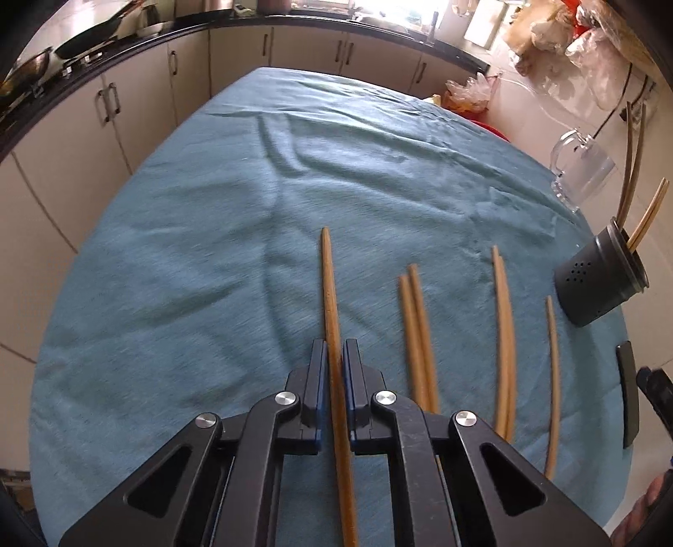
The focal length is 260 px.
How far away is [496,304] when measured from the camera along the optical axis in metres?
0.169

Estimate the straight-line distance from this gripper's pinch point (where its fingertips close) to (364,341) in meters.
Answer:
0.017

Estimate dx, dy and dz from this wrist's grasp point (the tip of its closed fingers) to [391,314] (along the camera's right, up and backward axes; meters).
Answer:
(0.033, 0.015, -0.016)

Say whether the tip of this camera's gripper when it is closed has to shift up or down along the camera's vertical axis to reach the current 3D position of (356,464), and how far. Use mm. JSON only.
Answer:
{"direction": "down", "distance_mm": 55}

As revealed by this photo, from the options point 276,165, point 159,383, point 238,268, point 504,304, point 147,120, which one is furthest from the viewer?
point 147,120

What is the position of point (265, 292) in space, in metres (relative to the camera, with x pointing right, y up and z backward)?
(-0.038, -0.007, -0.138)

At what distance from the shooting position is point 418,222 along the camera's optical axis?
191 mm

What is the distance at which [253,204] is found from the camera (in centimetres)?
16.6

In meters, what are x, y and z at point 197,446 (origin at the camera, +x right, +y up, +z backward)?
(-0.037, -0.045, -0.052)

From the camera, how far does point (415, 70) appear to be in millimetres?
916

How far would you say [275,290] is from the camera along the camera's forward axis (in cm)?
14.0

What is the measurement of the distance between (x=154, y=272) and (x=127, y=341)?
0.045 metres

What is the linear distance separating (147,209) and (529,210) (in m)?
0.407

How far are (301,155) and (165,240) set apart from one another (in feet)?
0.428

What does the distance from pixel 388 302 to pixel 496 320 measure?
0.089 metres

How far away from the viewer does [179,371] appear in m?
0.106

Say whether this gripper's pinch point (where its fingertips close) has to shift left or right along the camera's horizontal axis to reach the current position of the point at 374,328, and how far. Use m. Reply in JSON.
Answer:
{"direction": "right", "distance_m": 0.022}

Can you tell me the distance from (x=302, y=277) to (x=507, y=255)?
18.7 cm

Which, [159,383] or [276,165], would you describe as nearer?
[159,383]

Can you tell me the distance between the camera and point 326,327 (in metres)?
0.135

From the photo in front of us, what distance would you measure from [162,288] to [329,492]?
0.457ft

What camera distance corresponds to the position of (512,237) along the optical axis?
0.216 m

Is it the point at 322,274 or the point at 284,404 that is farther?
the point at 322,274

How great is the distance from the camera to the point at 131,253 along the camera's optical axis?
0.128m

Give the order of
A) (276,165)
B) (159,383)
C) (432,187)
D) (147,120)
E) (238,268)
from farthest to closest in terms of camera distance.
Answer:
1. (147,120)
2. (432,187)
3. (276,165)
4. (238,268)
5. (159,383)

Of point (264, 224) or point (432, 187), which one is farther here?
point (432, 187)

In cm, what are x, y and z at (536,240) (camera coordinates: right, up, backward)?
(23.2, 4.6, -22.9)
